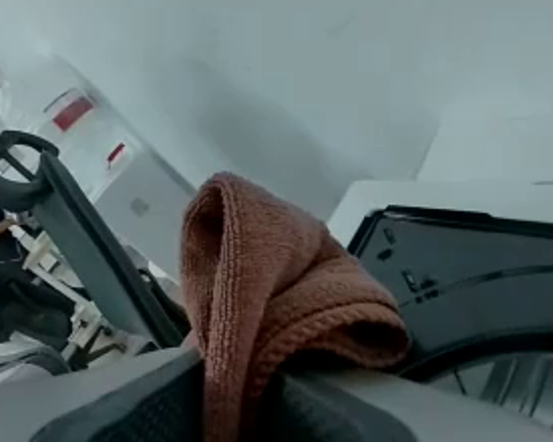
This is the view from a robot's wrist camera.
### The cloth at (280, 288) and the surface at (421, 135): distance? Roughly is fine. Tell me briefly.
roughly 12 inches

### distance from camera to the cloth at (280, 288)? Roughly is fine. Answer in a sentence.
It's about 4 inches away.

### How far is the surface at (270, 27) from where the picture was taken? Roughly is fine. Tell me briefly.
About 12 inches from the camera.

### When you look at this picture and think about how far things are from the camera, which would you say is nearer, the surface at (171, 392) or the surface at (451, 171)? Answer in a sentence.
The surface at (171, 392) is the nearer one.

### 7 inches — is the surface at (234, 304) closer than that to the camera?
Yep

